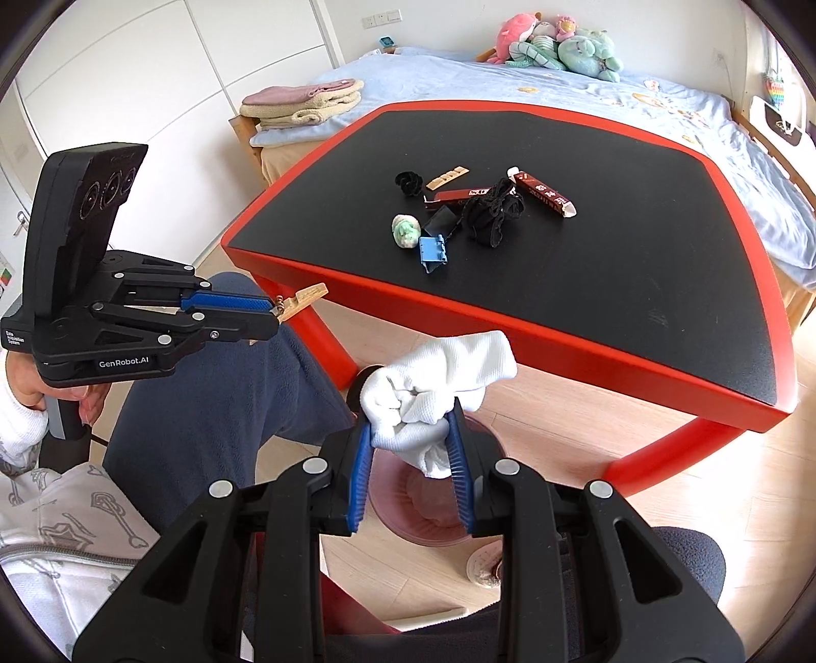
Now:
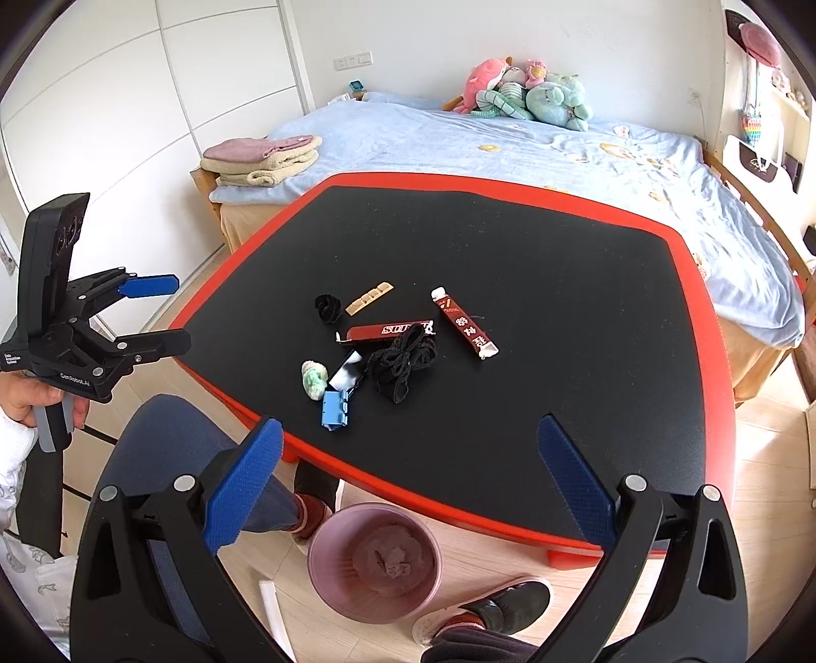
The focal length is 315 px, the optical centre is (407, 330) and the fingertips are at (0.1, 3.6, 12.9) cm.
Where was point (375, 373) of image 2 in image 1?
[470, 220]
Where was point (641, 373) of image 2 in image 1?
[699, 248]
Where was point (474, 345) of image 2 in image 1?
[556, 203]
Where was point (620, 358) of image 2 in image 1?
[680, 235]
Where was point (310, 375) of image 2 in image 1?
[402, 226]
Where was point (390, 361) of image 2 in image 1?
[488, 202]
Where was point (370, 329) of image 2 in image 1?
[457, 192]
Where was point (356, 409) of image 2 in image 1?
[451, 256]
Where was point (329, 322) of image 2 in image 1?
[412, 194]
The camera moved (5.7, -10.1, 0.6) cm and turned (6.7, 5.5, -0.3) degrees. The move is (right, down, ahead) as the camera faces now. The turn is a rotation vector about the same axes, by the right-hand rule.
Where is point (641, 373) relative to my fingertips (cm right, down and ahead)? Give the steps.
In image 1: (699, 248)
Lens distortion: too large to triangulate
Depth ≈ 24.0 cm
Right of the camera ≈ 22.6 cm
Down from the camera ≈ 4.1 cm
Offset = (right, down, depth) - fingertips = (22.6, 4.1, 24.0) - (0.1, 3.6, 12.9) = (22.5, 0.5, 11.1) cm
Between the fingers? no
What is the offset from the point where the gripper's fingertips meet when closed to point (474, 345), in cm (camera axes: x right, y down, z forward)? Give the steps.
In image 1: (556, 203)
Lens distortion: too large to triangulate
Depth ≈ 27.4 cm
Right of the camera = (x - centre x) * depth / focal length = (474 - 407) * 27.4 / 315 = 5.8 cm
Down from the camera = (y - centre y) * depth / focal length = (345 - 330) * 27.4 / 315 = 1.3 cm
Offset = (right, down, depth) - fingertips = (5.8, 1.3, 27.4) - (0.1, 3.6, 12.9) = (5.7, -2.3, 14.5) cm
Between the fingers? no
